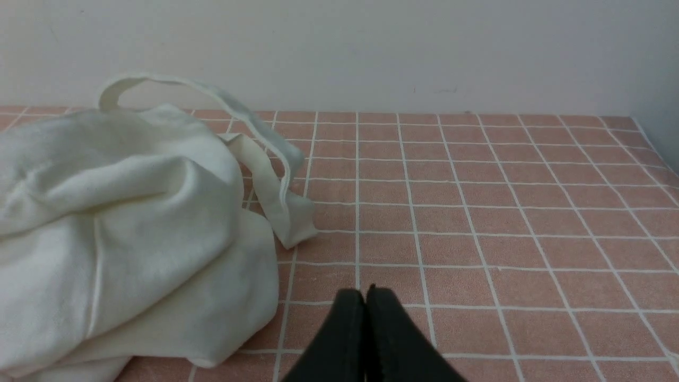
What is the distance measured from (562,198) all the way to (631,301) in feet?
0.409

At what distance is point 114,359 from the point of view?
282 millimetres

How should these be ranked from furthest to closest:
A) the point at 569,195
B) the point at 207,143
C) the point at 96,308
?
the point at 569,195
the point at 207,143
the point at 96,308

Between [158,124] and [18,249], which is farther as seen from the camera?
[158,124]

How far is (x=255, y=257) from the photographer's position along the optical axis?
0.306m

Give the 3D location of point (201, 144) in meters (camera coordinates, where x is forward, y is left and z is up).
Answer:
(0.338, 0.097, 0.036)

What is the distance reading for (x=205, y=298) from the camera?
0.270m

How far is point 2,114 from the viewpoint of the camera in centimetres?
53.5

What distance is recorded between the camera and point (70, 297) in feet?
0.733

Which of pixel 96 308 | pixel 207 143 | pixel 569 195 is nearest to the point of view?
pixel 96 308

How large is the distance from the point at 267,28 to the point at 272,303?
30.8 cm

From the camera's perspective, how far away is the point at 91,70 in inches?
20.64

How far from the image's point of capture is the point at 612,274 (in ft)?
1.215

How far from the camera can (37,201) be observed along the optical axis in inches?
9.07

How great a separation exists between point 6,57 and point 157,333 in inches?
16.63

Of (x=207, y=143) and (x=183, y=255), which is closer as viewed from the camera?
(x=183, y=255)

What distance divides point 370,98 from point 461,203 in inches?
7.52

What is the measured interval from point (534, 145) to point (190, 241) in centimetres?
40.8

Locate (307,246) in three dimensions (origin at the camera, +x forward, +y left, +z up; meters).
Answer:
(0.380, 0.025, -0.040)

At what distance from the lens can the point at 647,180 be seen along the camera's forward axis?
0.485m

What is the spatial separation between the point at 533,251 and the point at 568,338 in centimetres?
8.4

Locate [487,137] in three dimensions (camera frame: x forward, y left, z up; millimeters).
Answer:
(542, -167, 66)
